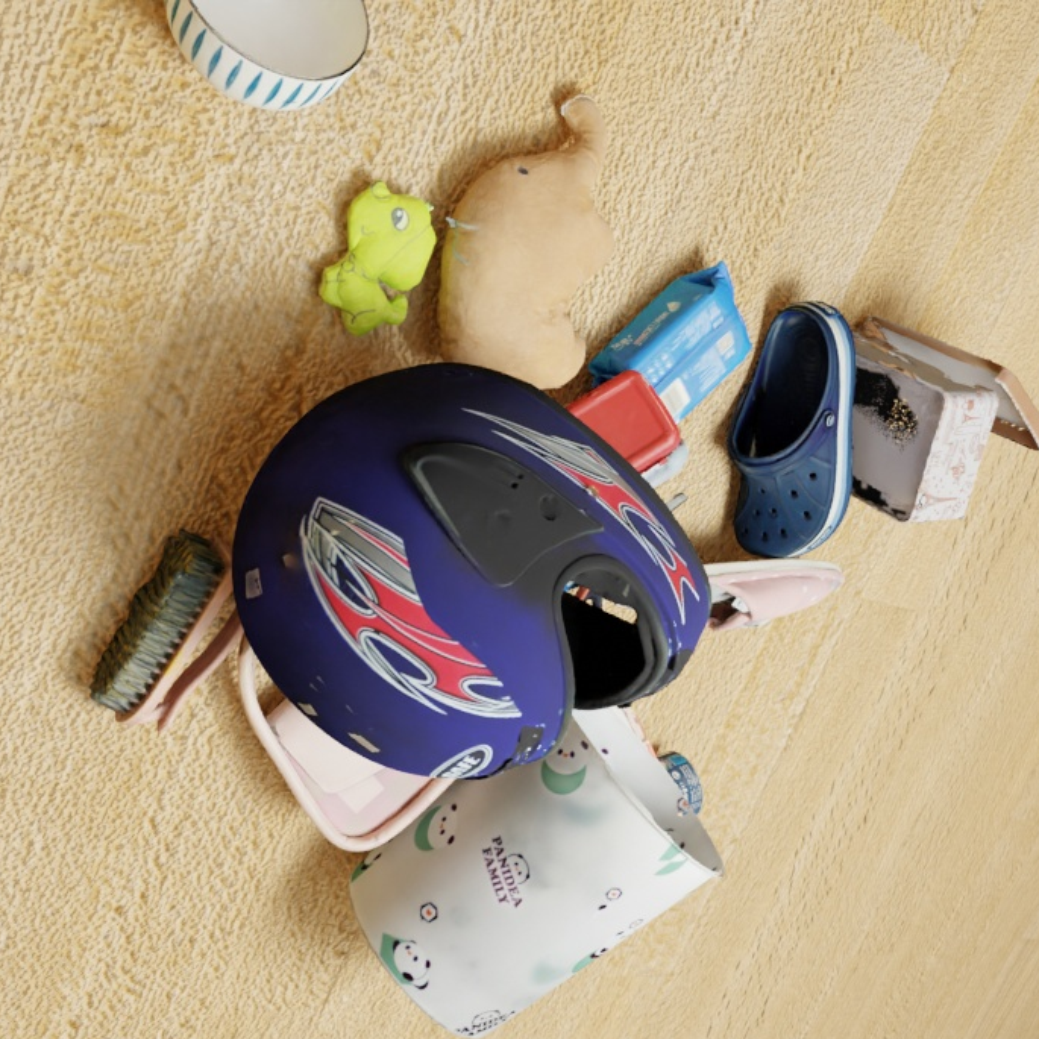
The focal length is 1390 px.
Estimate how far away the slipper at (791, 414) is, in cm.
126.6
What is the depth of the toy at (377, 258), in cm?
96.8
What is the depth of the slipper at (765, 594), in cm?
132.5
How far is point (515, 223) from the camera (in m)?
0.975
